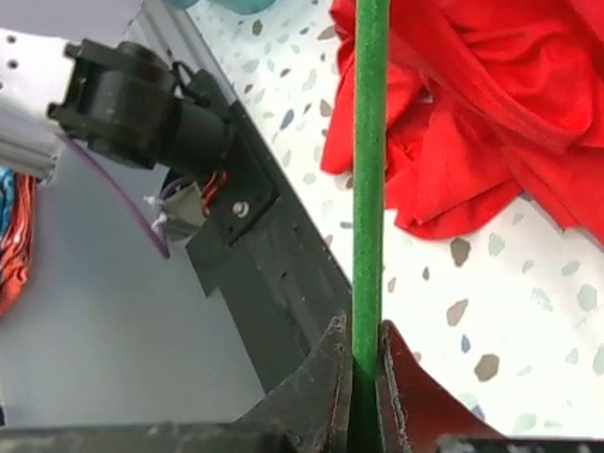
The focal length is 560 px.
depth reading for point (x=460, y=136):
35.1cm
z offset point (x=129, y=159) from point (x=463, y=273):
11.1cm
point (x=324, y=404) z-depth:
8.6cm
